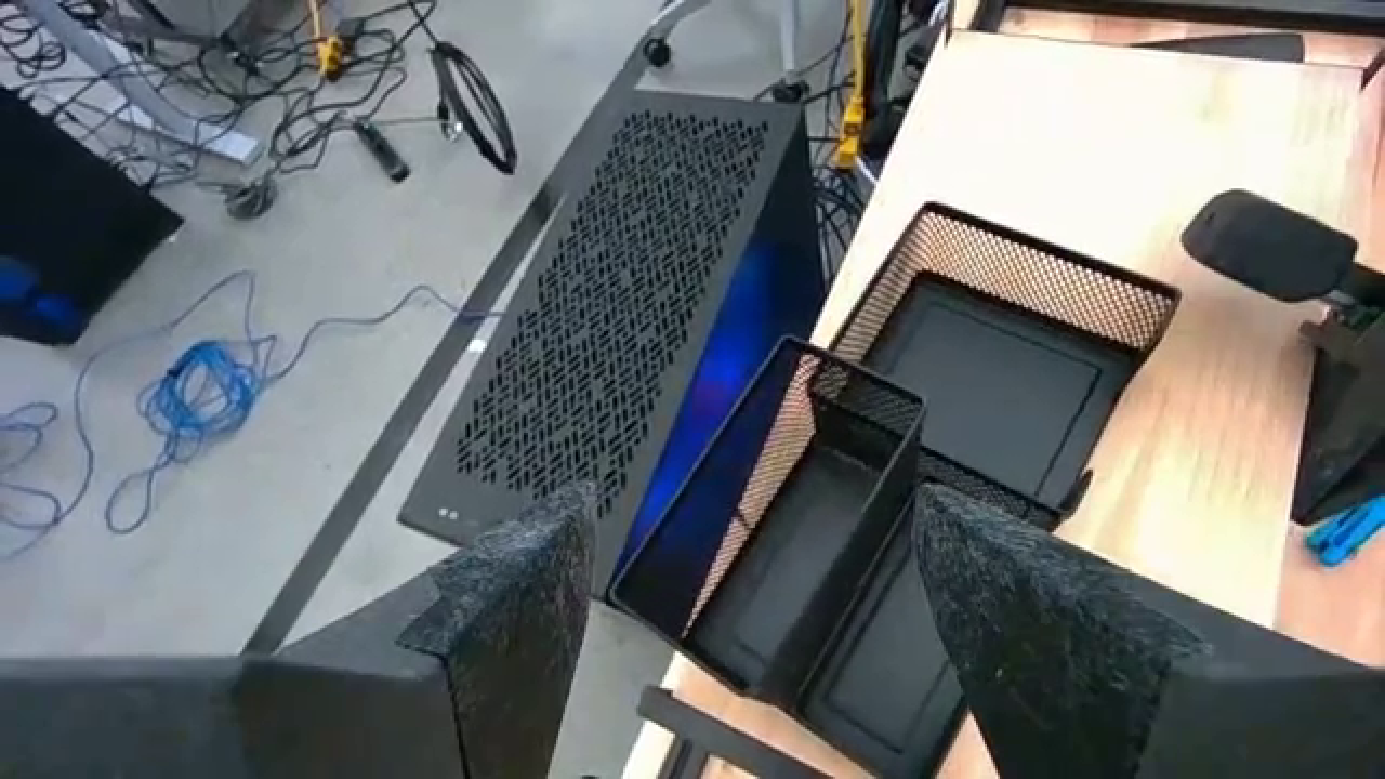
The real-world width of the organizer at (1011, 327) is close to 11.5 cm.
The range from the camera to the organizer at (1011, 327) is 32.0 cm.
